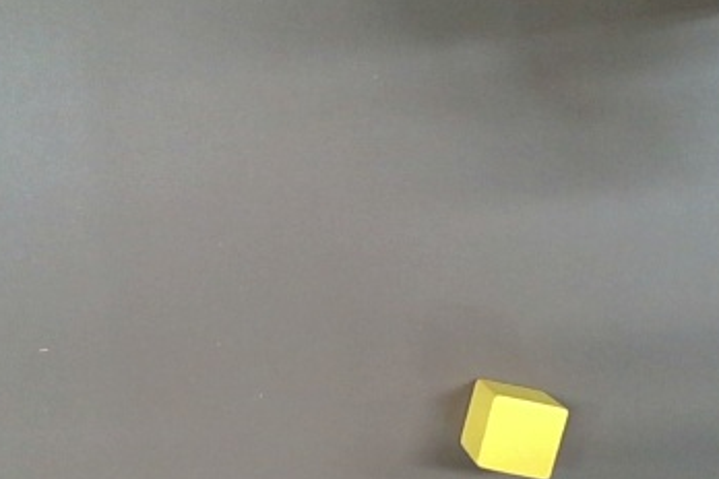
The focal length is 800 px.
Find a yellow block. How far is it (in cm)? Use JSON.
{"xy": [513, 422], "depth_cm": 51.1}
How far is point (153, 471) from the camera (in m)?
0.574
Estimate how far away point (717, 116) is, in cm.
51.7
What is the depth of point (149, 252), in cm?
54.2
